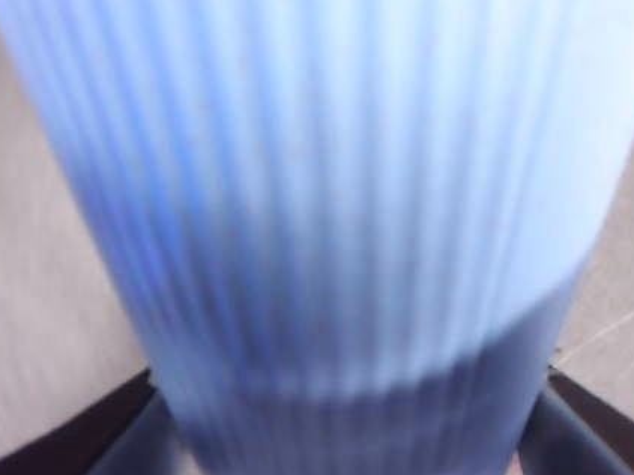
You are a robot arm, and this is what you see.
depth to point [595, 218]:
0.074 m.
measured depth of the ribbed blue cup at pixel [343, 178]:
0.057 m.
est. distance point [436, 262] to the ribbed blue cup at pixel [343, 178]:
0.014 m.
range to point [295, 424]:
0.081 m.
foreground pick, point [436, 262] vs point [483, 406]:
Point [436, 262].
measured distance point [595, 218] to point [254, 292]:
0.039 m.
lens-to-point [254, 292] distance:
0.067 m.
